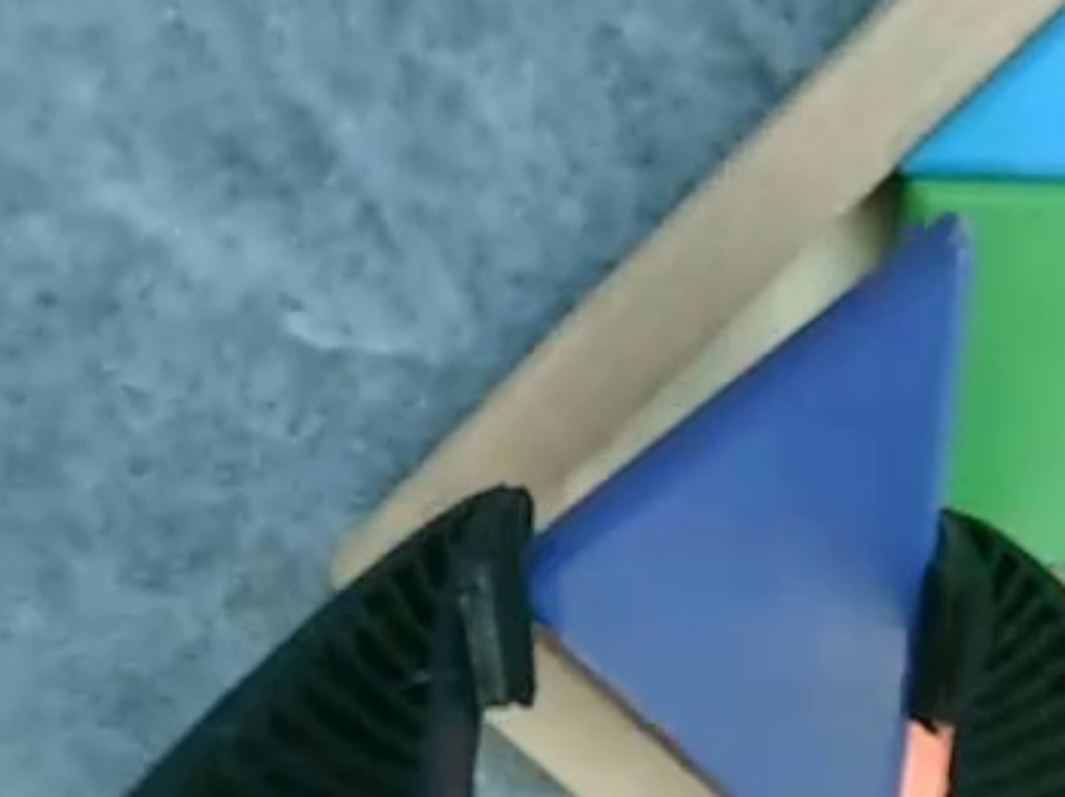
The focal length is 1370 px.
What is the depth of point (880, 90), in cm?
11.5
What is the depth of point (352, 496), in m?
0.13
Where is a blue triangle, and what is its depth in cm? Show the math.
Position in the image: (730, 581)
Edges: (563, 518), (925, 570)
Size in pixels = √((925 - 563)² + (570 - 518)²) = 366 px
Actual size ≈ 2.9 cm
Distance from the camera = focal length · actual size / size in pixels = 1370 · 2.9 / 366 = 10.9 cm
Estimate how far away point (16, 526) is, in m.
0.13
